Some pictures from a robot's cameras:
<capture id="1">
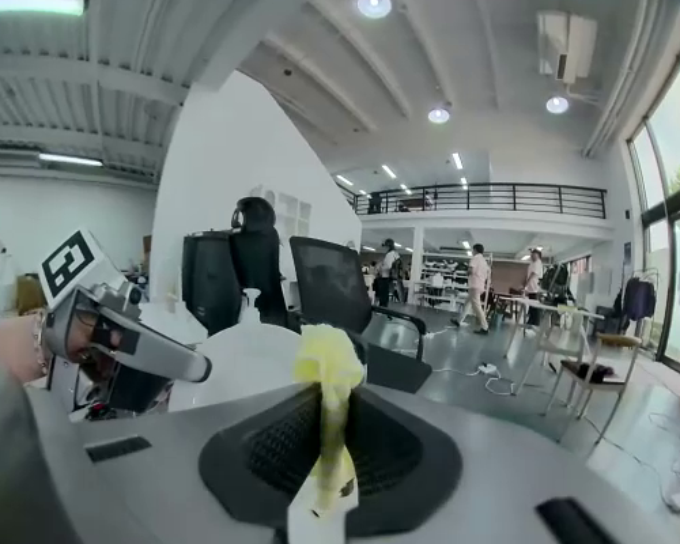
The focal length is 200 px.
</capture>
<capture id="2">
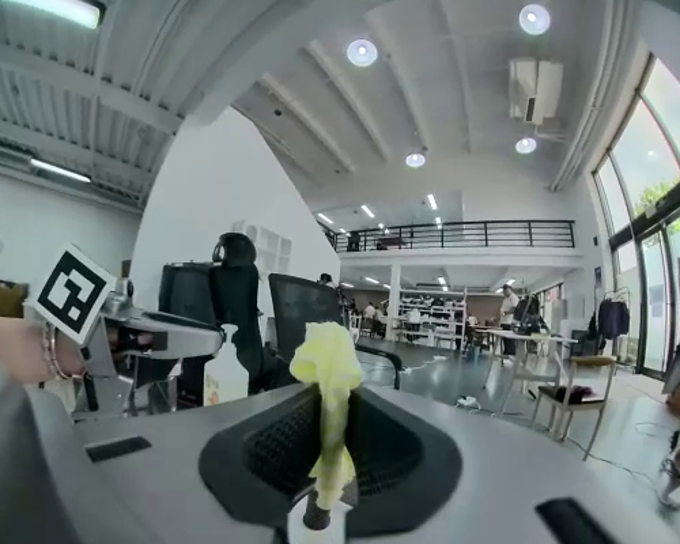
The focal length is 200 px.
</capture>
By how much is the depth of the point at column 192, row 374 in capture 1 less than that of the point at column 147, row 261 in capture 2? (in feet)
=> 3.8 ft
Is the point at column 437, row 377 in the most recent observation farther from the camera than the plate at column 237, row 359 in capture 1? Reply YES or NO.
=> YES
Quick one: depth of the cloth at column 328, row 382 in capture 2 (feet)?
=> About 0.3 ft
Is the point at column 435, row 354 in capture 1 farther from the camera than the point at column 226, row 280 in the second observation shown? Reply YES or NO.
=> YES
